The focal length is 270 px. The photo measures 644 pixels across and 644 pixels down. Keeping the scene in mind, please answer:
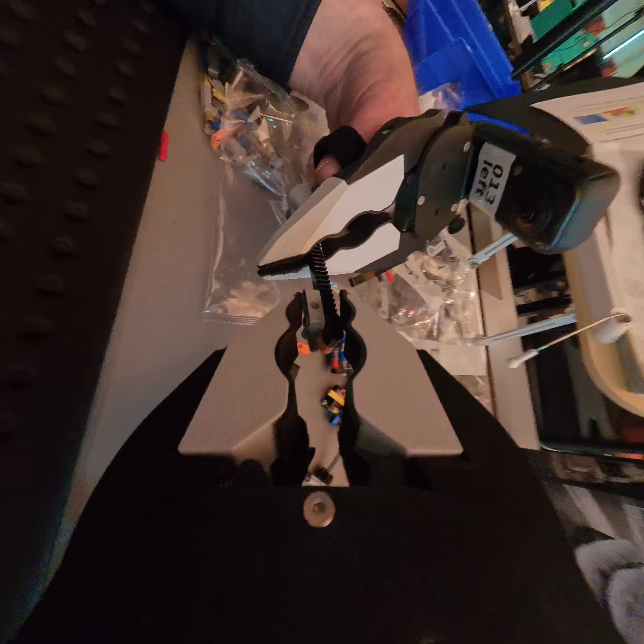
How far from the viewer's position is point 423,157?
0.159 meters

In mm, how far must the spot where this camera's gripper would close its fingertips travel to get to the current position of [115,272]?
123

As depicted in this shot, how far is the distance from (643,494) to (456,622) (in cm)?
46.5

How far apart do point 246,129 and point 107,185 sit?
125mm

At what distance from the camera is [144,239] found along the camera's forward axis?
18.3 centimetres

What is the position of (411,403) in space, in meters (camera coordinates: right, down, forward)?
(0.025, 0.023, 0.075)

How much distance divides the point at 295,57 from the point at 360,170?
0.140 meters

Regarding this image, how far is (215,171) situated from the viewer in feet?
0.736

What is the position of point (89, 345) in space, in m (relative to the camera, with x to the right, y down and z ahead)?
(-0.124, 0.013, 0.144)

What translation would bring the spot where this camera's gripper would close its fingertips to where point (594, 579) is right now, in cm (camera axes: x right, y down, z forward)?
(31.9, 31.6, 16.4)

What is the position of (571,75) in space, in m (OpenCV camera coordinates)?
(2.112, -2.086, 2.288)

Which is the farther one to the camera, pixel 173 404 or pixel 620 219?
pixel 620 219

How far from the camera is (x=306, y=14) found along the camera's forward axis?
18.6 cm

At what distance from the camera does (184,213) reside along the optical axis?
20.3 cm

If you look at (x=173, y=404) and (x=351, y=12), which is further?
(x=351, y=12)

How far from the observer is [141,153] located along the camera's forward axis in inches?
7.05

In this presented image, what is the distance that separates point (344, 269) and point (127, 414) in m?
0.159

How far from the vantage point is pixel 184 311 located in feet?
0.622

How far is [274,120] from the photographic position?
9.03 inches

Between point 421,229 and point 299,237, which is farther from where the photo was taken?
point 421,229

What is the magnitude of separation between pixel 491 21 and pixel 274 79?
3481 millimetres

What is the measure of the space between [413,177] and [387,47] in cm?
10.6

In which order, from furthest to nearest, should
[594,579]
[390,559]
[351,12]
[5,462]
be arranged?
[594,579] → [351,12] → [5,462] → [390,559]

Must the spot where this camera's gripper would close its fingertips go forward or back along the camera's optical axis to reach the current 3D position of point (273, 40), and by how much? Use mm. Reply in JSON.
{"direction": "forward", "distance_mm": 47}

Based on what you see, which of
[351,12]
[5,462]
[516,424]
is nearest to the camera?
[5,462]

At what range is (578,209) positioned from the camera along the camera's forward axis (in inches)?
5.06

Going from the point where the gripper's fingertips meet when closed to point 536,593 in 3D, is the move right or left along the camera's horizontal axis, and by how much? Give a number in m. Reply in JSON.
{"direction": "right", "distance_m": 0.032}
